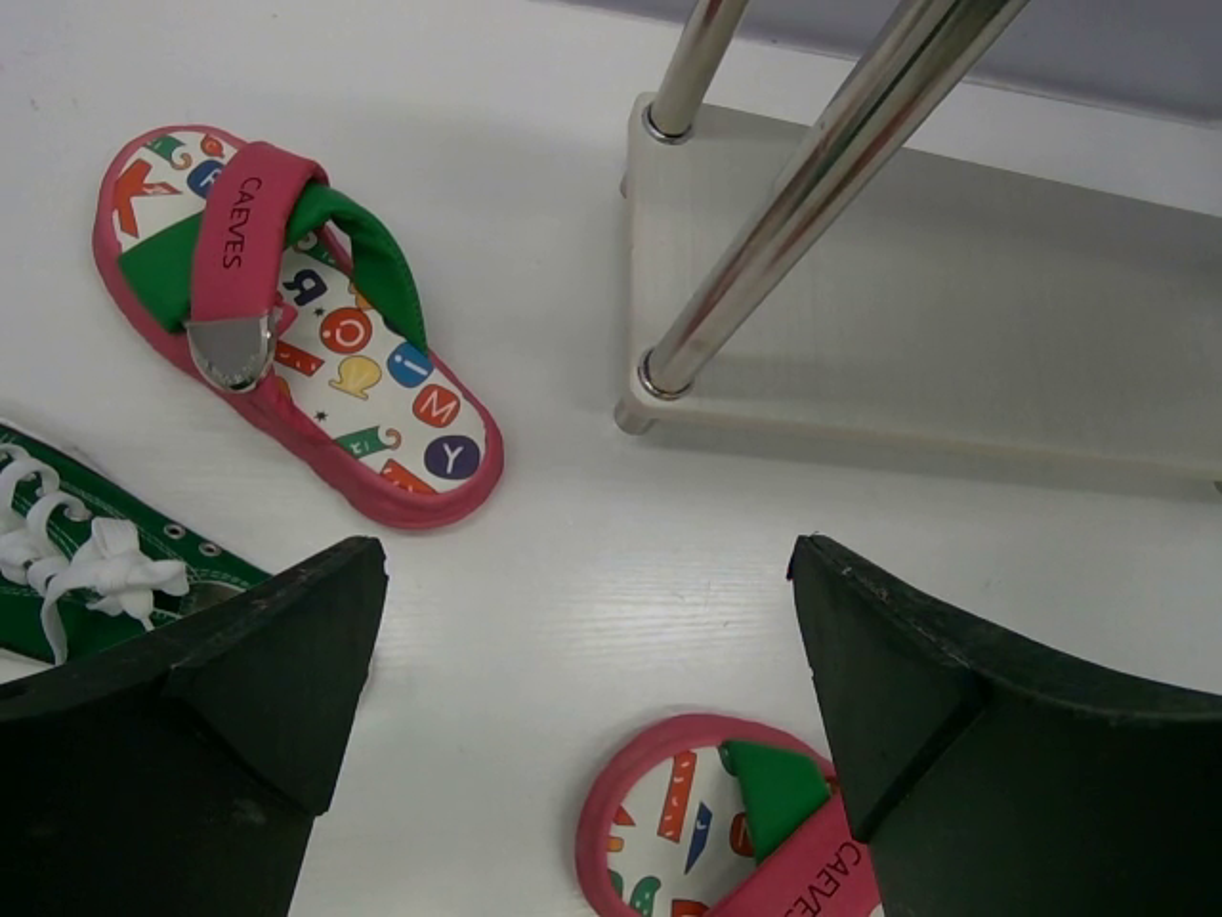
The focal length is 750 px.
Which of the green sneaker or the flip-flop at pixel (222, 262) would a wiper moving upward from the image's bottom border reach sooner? the green sneaker
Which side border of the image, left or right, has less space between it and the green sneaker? left
